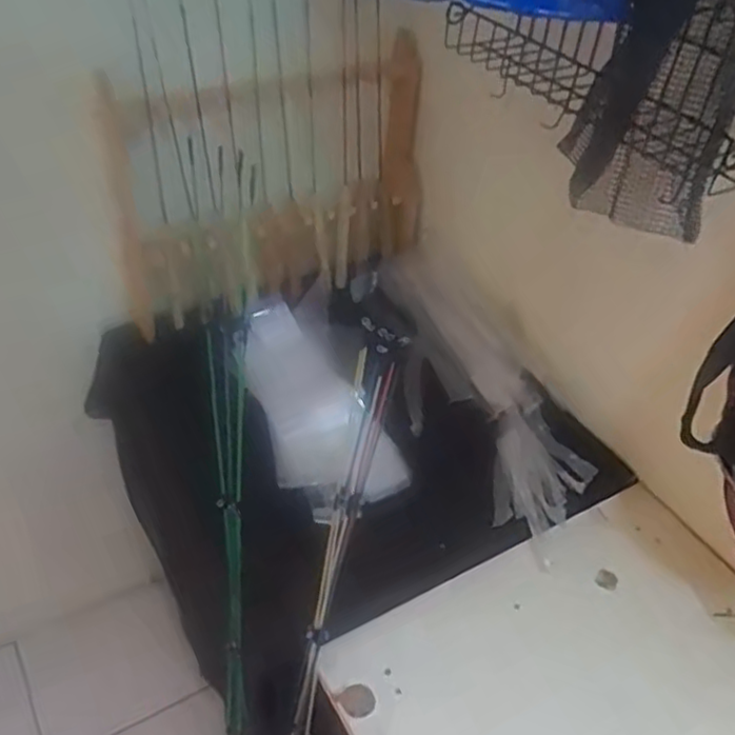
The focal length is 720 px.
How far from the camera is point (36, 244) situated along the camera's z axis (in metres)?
1.147

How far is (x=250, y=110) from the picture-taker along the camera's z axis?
1.020m

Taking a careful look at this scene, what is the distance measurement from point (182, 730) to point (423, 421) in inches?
34.06

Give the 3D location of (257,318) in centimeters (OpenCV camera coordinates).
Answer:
(-16.1, -7.1, 105.7)

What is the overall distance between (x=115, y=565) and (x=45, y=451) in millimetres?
310

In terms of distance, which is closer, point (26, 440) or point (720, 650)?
point (720, 650)

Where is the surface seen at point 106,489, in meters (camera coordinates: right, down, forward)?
(-0.530, 0.247, 1.462)

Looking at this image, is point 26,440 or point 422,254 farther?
point 26,440

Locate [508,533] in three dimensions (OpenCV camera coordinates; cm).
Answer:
(16.9, 20.0, 87.2)

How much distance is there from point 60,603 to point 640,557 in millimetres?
1224

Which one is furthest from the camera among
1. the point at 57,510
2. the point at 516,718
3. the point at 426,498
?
the point at 57,510

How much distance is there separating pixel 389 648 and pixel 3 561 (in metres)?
1.063

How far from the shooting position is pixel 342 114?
1131 mm

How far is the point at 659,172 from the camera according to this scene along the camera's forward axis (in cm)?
50.6

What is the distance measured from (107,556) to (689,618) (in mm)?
1163

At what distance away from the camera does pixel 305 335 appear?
1118 mm

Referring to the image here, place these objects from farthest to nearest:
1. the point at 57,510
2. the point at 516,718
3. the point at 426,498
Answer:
the point at 57,510 > the point at 426,498 > the point at 516,718

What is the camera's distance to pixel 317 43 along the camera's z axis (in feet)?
3.333

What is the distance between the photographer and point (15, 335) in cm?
124.7

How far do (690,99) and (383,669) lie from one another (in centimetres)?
59.5

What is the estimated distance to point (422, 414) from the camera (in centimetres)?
101.8

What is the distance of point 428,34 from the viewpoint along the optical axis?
111.8 centimetres
